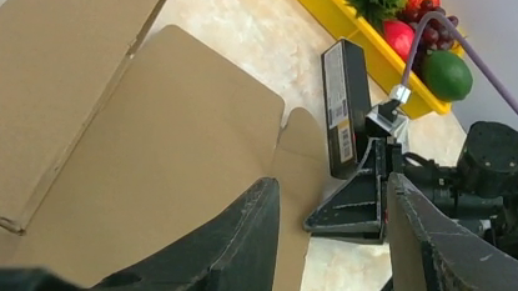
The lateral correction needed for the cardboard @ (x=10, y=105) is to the left.
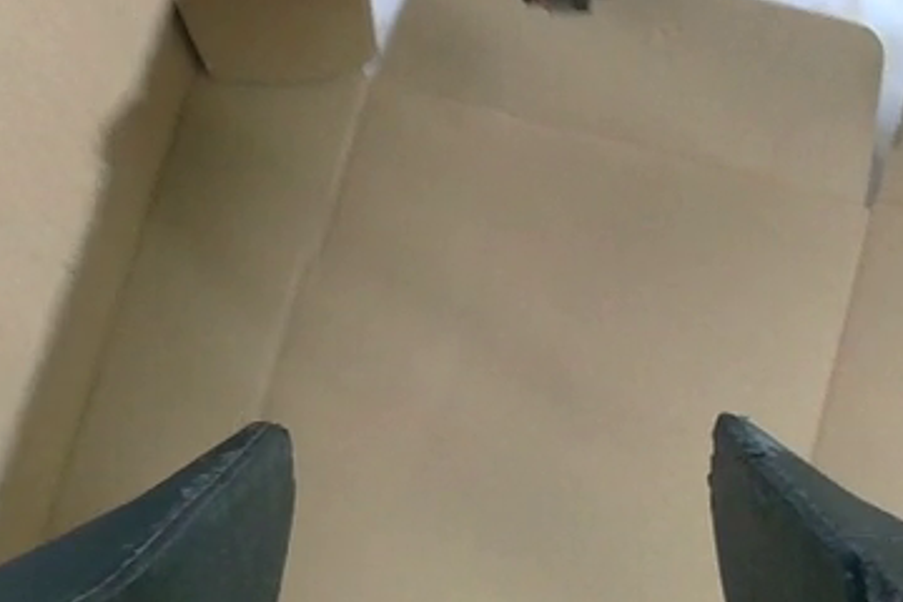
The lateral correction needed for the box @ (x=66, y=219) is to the left.
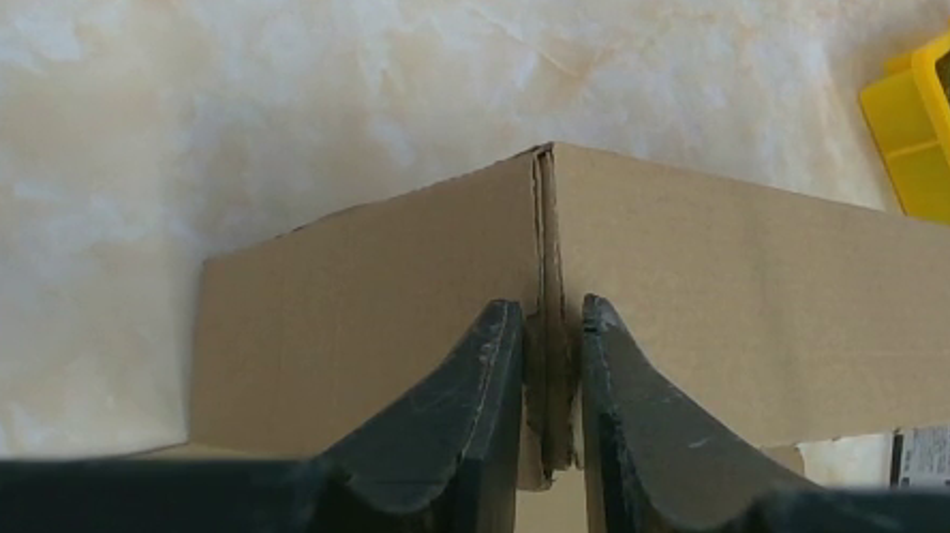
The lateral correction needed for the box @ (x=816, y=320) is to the right.
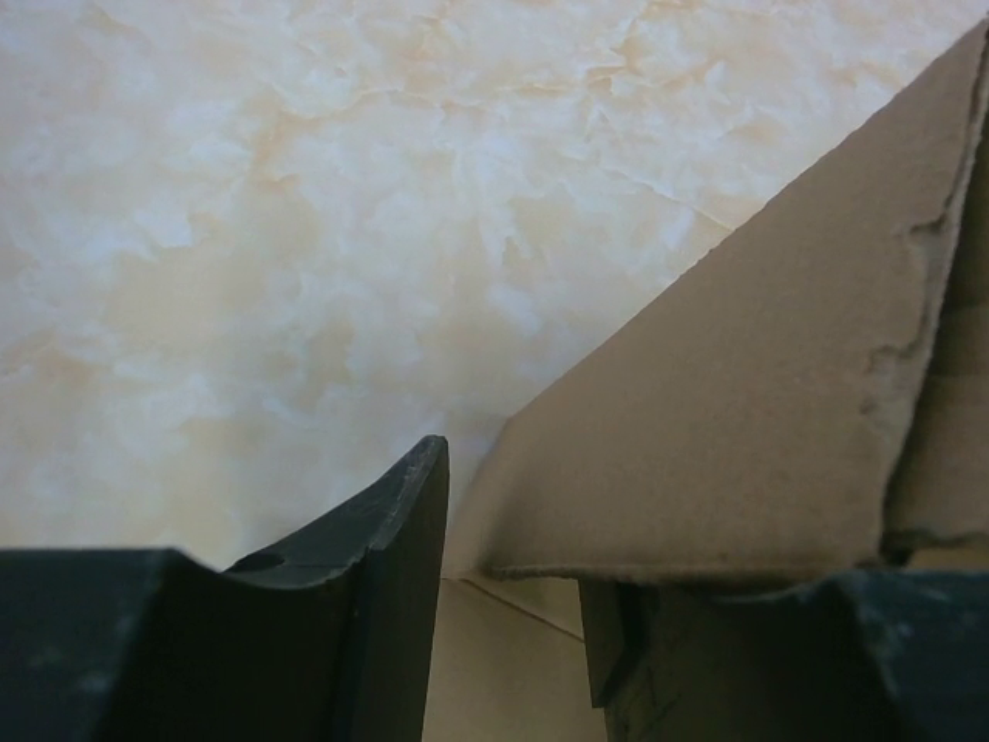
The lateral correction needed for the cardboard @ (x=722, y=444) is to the right.
